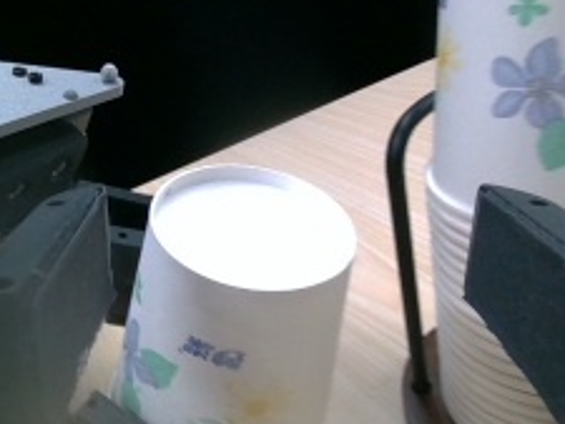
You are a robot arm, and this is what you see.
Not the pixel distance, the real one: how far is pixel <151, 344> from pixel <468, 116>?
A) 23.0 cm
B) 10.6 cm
B

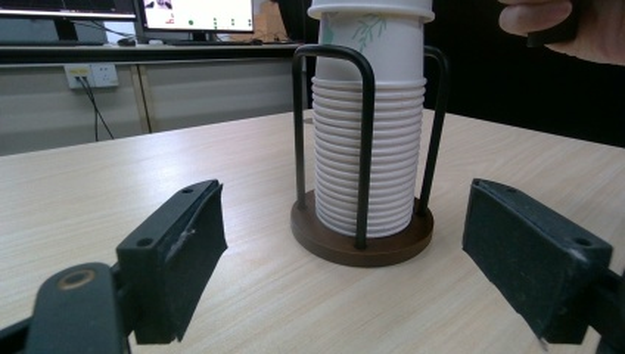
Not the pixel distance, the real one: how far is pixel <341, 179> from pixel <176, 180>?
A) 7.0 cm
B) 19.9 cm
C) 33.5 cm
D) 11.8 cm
B

